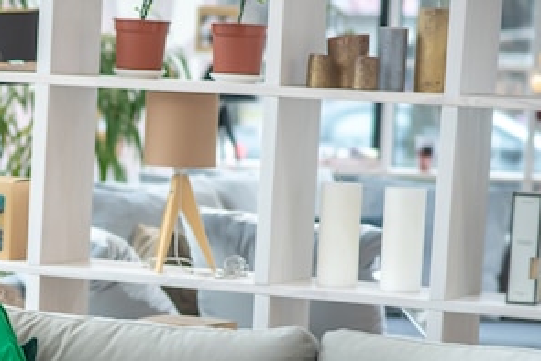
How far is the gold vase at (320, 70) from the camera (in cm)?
660.3
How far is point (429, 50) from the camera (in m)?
6.491
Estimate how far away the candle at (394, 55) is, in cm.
656.2
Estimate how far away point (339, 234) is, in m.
6.722
